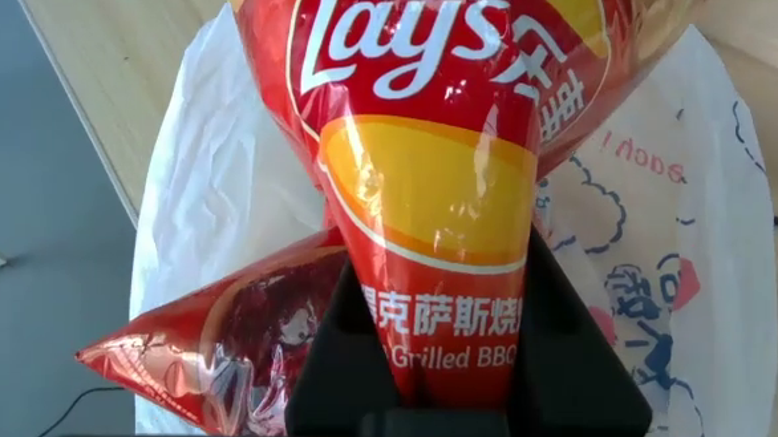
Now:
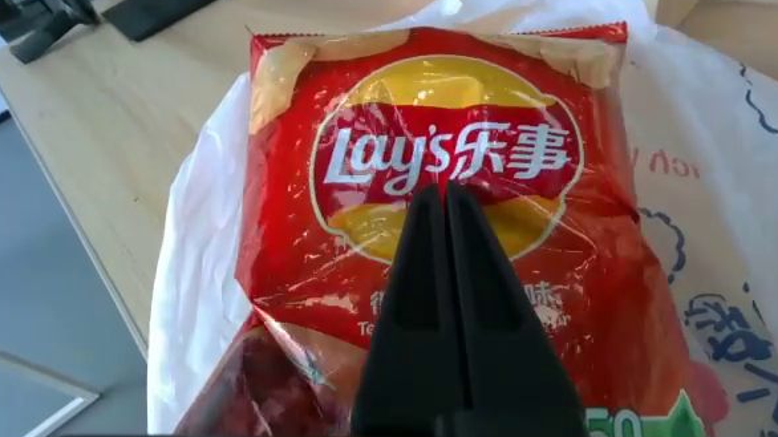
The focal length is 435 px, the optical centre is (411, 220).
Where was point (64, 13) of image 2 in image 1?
out of view
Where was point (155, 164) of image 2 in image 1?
[150, 28]
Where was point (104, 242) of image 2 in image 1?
[88, 90]
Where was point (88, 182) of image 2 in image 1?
[71, 26]
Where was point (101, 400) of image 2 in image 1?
[8, 267]
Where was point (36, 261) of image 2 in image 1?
out of view
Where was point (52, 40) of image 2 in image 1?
out of view
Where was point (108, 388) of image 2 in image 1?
[17, 256]
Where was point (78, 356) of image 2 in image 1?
out of view
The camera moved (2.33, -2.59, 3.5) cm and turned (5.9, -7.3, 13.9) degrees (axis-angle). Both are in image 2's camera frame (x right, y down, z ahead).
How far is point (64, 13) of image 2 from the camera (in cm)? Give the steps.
Same point in image 1: out of view, so can't triangulate
Depth ≈ 70.2 cm
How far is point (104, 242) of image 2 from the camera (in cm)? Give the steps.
Same point in image 1: (88, 90)
Lens distortion: small
Corrected for the turn = (88, 90) rotated by (-5.9, 7.3, -13.9) degrees = (157, 212)
Shift in x = 157 - 104 = 53 px
Pixels from centre = 157 - 411 = -254 px
Depth = (focal length * move right - pixels from centre * move ahead) / shift = (435 * 2.33 - (-254) * 3.5) / 53 = (1013.55 - (-889)) / 53 = 1902.55 / 53 = 35.9 cm
